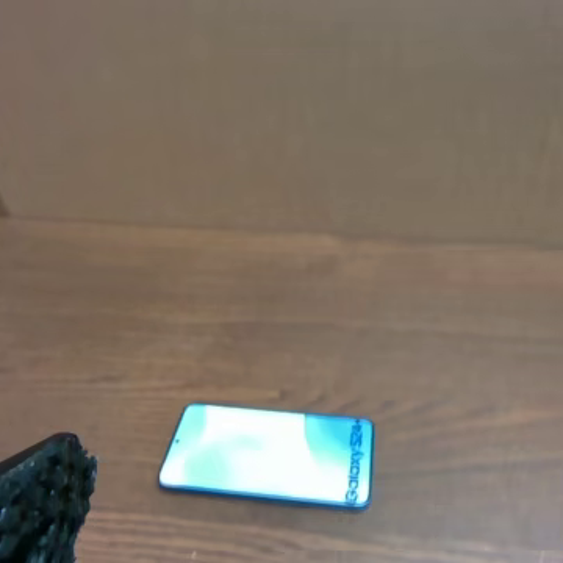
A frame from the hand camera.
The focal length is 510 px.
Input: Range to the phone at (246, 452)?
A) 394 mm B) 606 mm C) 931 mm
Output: A) 394 mm
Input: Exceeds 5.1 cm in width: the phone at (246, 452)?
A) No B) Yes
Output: B) Yes
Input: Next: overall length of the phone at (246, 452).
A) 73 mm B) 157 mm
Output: B) 157 mm
